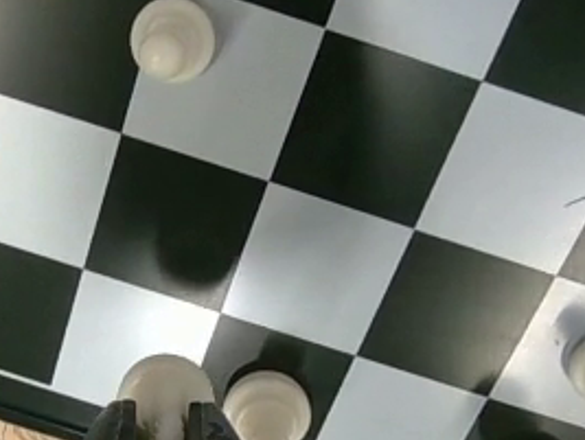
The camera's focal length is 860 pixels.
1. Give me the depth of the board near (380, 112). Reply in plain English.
The board near (380, 112) has a depth from the camera of 17.4 centimetres.
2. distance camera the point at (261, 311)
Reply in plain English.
Along the camera's viewing axis, the point at (261, 311) is 18.8 centimetres out.
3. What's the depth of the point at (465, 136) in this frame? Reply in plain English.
In camera coordinates, the point at (465, 136) has a depth of 17.7 centimetres.
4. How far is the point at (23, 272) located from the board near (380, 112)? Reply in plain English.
The estimated distance from the board near (380, 112) to the point at (23, 272) is 8.3 centimetres.
